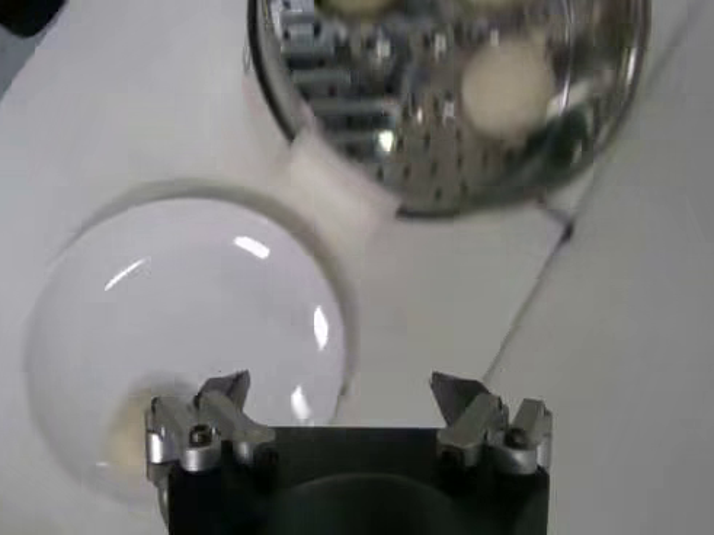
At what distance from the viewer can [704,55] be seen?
0.655 metres

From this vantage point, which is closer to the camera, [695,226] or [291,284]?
[291,284]

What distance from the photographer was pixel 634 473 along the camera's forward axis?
0.649m

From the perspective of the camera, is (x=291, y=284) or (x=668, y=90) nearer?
(x=291, y=284)

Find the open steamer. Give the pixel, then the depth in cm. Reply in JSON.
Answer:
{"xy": [460, 101], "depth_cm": 39.9}

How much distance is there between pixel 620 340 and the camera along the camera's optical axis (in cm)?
63.6

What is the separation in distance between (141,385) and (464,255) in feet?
1.252

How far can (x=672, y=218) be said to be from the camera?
655mm

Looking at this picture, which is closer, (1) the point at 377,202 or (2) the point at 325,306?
(1) the point at 377,202

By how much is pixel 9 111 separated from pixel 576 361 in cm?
68.7

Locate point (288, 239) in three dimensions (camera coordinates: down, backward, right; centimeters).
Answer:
(-2.9, -47.7, -7.0)

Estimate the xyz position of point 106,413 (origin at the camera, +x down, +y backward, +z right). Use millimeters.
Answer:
(143, -446, -245)

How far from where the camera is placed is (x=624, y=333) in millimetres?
638

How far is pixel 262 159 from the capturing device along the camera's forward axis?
496 millimetres

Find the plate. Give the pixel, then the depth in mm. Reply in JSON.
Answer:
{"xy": [198, 335], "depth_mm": 477}

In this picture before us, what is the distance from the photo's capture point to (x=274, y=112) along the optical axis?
34.7 centimetres

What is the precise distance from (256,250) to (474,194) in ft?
0.752

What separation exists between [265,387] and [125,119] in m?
0.308

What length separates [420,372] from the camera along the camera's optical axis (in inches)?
21.94
